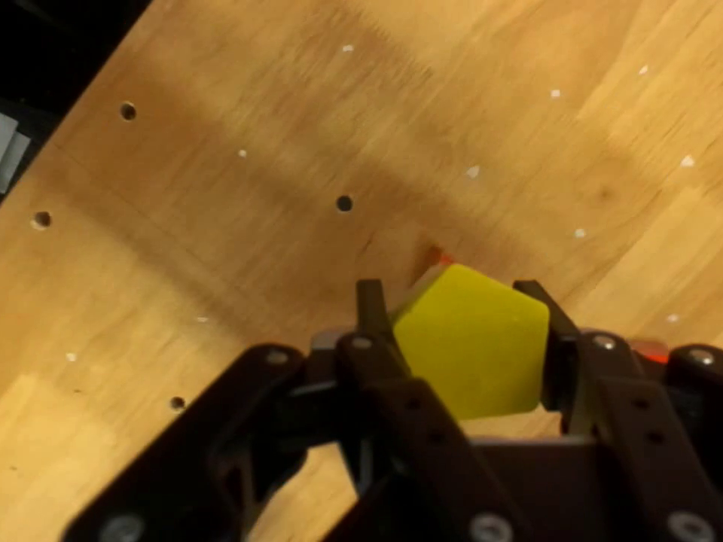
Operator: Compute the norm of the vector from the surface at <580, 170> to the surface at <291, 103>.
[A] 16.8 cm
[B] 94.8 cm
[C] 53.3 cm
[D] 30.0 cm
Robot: A
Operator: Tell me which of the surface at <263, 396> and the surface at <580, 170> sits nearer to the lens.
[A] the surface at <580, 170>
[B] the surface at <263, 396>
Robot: B
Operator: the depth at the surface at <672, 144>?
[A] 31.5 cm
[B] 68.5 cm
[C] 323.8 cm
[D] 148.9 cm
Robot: A
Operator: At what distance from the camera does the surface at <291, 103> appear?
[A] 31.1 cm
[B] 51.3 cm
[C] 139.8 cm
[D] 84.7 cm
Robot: A
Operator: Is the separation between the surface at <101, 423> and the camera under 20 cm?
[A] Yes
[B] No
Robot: B
